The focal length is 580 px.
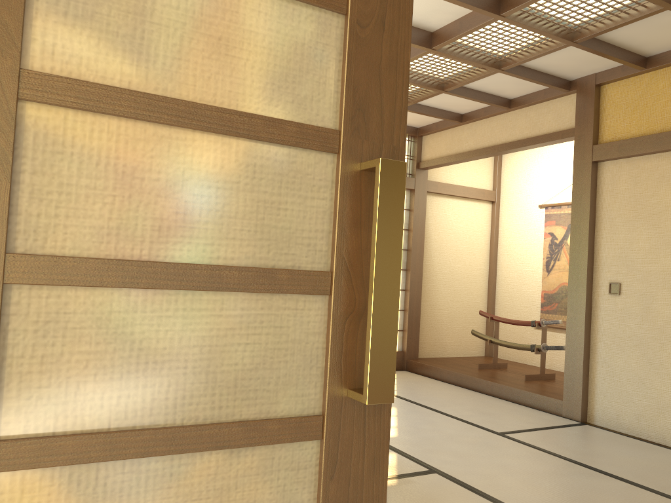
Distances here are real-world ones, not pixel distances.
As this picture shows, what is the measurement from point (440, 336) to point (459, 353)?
406 mm

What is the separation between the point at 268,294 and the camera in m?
0.70

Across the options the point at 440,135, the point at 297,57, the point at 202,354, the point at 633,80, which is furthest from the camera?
the point at 440,135

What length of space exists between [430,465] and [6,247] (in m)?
3.38

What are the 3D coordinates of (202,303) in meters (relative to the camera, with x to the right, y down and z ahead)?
(-0.15, 0.06, 0.66)

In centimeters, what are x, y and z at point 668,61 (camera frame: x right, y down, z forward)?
(256, -146, 446)

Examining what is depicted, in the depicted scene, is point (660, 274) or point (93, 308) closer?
point (93, 308)

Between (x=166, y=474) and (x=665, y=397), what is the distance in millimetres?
4679

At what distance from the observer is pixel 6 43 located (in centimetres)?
56

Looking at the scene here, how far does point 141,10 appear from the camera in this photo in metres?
0.63

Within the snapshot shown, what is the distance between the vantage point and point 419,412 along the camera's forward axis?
4.90 metres

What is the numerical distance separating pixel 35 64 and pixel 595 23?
429 cm

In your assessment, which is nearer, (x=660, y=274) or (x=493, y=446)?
(x=493, y=446)

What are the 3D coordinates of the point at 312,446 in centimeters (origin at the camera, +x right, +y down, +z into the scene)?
(-3, 24, 72)

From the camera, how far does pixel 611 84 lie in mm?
4955

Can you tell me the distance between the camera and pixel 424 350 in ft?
24.1

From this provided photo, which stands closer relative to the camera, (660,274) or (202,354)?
(202,354)

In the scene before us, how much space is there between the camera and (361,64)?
75cm

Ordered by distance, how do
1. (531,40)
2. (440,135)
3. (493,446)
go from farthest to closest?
(440,135), (531,40), (493,446)

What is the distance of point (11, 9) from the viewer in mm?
560

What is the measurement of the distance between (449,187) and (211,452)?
7.05 meters

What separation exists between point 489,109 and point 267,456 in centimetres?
596

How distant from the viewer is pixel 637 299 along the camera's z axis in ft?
15.2
